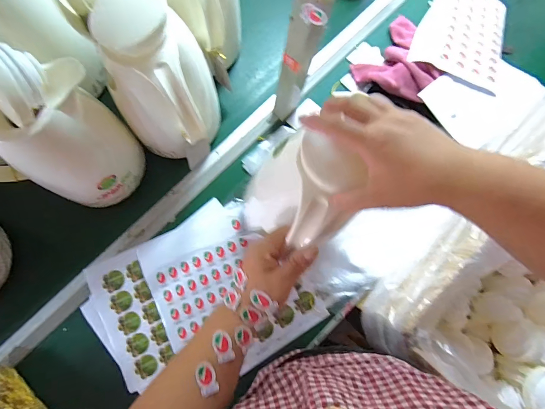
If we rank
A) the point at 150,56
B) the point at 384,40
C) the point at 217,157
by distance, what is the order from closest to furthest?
1. the point at 150,56
2. the point at 217,157
3. the point at 384,40

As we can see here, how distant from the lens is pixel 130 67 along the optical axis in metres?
0.364

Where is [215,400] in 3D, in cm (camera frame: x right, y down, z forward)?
(-5.9, 19.9, 31.6)

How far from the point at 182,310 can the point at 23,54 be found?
1.346 feet

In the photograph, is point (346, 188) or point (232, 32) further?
point (232, 32)

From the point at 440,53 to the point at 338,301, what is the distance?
492 mm

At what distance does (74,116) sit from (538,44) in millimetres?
957

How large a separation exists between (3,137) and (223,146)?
0.331 metres

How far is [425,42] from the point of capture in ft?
2.062

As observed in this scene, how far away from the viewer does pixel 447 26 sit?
0.641 metres

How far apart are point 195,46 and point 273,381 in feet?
1.428

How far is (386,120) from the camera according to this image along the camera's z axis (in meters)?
0.289

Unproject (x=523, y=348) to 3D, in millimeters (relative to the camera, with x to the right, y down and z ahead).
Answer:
(519, 299, 697)

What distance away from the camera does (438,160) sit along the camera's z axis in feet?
0.871

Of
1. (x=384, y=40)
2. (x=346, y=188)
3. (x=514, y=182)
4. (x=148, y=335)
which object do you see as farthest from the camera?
(x=384, y=40)

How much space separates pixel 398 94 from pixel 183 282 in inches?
20.35

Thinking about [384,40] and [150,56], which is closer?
[150,56]

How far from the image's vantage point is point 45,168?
0.408 m

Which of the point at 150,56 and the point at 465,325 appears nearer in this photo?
the point at 150,56

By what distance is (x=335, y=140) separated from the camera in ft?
0.994

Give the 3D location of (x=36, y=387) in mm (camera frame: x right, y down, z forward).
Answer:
(-389, 300, 486)

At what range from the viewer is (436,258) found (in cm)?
49.4

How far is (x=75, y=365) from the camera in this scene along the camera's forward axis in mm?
512
